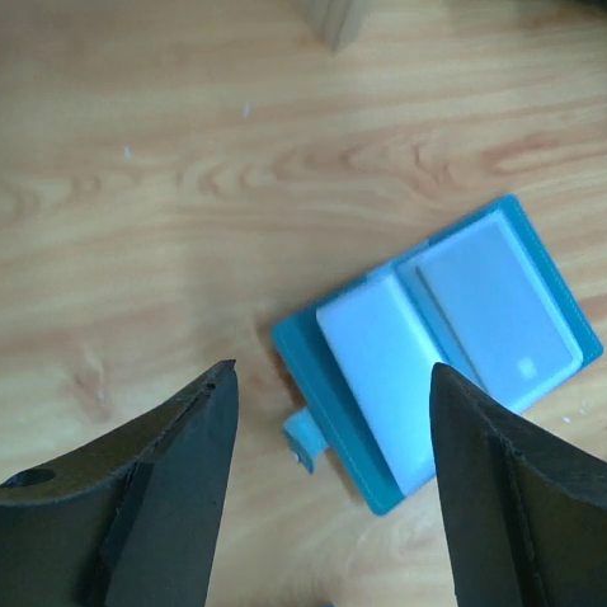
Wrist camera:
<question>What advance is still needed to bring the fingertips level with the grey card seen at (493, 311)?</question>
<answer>99 mm</answer>
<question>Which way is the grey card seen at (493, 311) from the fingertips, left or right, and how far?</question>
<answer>82 mm to the right</answer>
